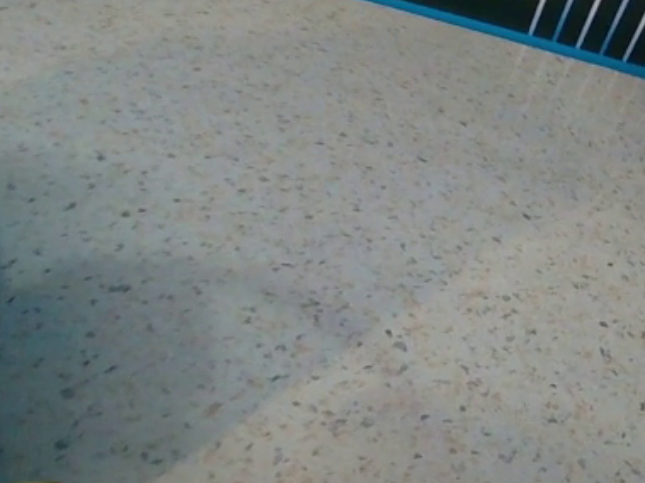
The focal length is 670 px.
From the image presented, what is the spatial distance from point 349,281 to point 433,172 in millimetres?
88

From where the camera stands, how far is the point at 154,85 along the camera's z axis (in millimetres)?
335

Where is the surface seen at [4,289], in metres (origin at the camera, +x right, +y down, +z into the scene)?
(-0.106, 0.017, 0.235)

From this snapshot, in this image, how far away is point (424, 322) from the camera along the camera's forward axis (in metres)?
0.25

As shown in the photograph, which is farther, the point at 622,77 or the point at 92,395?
the point at 622,77

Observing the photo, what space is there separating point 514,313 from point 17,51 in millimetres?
262

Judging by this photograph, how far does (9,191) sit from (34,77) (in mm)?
80

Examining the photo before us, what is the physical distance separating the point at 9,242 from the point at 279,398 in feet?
0.38

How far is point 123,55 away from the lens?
1.146ft

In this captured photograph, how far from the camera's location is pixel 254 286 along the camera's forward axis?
0.25 meters

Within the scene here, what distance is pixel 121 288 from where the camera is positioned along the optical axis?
0.793 feet

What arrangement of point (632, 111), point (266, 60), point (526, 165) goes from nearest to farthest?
point (526, 165) → point (266, 60) → point (632, 111)

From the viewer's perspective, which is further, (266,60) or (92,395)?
(266,60)

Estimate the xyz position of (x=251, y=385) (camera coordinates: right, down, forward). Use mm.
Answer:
(-23, 47, 220)

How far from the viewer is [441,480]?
20.4cm

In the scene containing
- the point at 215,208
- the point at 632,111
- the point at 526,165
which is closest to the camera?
the point at 215,208

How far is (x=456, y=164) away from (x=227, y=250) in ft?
0.42

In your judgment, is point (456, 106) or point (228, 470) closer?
point (228, 470)

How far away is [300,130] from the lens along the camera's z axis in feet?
1.08

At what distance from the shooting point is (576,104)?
394 millimetres

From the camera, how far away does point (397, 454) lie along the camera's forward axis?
8.21 inches

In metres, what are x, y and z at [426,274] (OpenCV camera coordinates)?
(0.043, 0.014, 0.269)

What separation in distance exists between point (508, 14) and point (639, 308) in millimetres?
281
